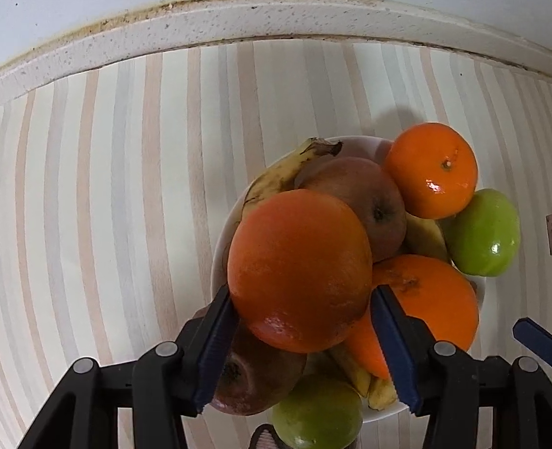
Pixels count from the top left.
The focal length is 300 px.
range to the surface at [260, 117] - 0.224 metres
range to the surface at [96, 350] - 0.196 metres
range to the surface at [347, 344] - 0.152 metres
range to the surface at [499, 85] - 0.255 metres
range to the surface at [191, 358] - 0.077 metres
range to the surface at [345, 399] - 0.140 metres
